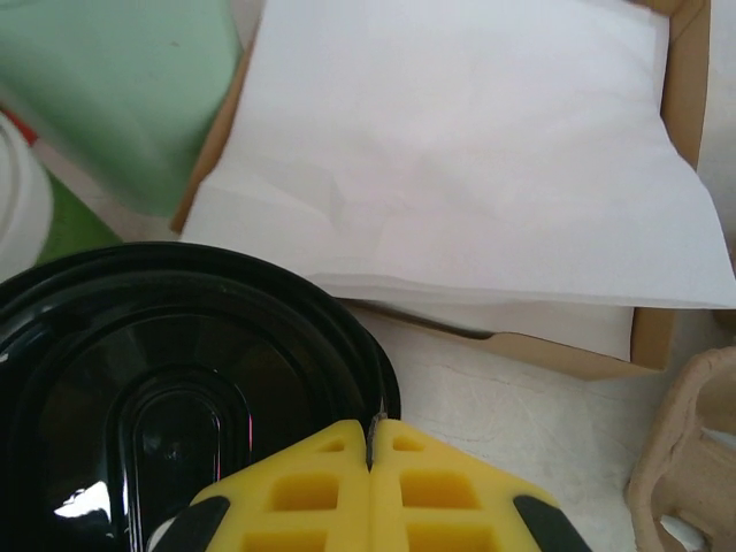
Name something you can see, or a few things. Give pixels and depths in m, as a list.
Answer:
- pulp cup carrier [691,460]: 0.212 m
- cardboard box [653,339]: 0.183 m
- black lid [173,380]: 0.098 m

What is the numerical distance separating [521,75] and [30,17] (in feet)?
0.667

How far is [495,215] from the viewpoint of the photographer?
179mm

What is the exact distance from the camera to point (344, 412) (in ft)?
0.307

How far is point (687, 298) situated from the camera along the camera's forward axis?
0.145 meters

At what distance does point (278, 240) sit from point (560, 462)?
0.551 ft

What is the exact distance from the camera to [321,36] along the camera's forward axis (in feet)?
0.730

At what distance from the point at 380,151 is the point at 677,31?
174 mm

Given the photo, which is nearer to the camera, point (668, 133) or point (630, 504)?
point (630, 504)

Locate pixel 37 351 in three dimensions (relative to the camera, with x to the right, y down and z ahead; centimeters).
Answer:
(-6.1, 1.4, 8.4)

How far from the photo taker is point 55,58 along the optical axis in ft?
0.471

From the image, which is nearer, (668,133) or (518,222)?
(518,222)

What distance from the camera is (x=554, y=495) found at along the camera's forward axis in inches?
8.28

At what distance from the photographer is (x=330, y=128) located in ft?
0.694

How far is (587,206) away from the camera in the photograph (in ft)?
0.564

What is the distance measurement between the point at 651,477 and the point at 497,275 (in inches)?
3.94

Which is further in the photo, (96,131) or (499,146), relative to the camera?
(499,146)

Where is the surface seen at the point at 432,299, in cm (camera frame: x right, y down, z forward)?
(2.6, 0.8, 17.0)
